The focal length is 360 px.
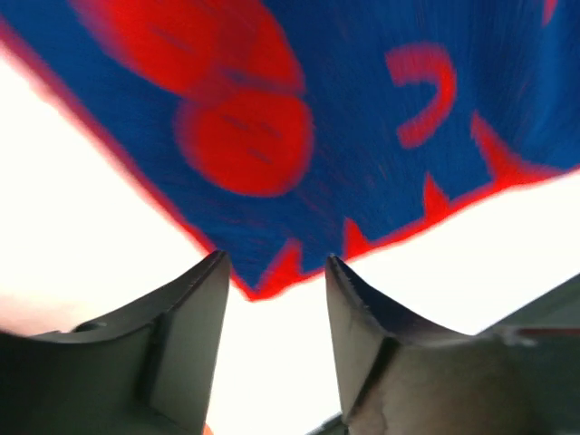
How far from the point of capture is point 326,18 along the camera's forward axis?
14.6 cm

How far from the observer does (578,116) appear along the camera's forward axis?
19.1 cm

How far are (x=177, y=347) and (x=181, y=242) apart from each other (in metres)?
0.127

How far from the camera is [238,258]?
0.219 metres

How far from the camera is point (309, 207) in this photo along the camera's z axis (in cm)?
20.3

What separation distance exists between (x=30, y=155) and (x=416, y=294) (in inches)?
9.99

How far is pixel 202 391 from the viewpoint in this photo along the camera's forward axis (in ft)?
0.361

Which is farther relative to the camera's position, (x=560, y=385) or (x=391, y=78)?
(x=391, y=78)

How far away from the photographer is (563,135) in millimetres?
197

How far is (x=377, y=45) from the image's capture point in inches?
6.10

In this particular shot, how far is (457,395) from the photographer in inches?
1.61

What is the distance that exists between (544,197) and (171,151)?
0.227 m

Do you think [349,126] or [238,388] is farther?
[238,388]

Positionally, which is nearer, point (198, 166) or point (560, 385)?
point (560, 385)

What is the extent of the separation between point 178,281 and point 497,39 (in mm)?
171

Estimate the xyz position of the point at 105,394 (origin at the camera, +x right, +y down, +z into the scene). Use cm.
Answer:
(-3.0, 2.8, 5.8)

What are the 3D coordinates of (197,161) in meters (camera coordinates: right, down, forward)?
(-0.045, -0.030, 0.177)

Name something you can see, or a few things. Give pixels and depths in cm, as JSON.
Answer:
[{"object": "towel", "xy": [317, 119], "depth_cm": 17.2}]
